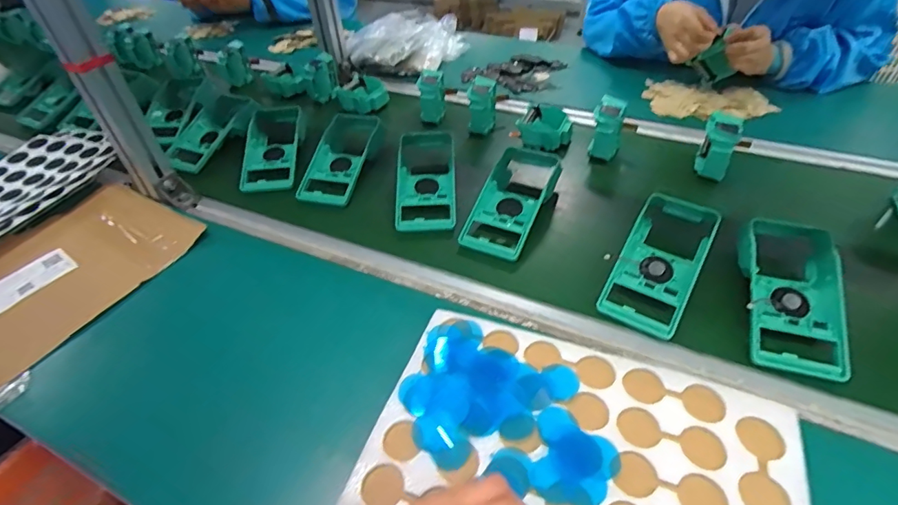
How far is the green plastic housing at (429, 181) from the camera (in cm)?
68.3
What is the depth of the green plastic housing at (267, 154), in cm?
77.6
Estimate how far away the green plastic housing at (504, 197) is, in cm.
63.2
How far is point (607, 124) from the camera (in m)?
0.711
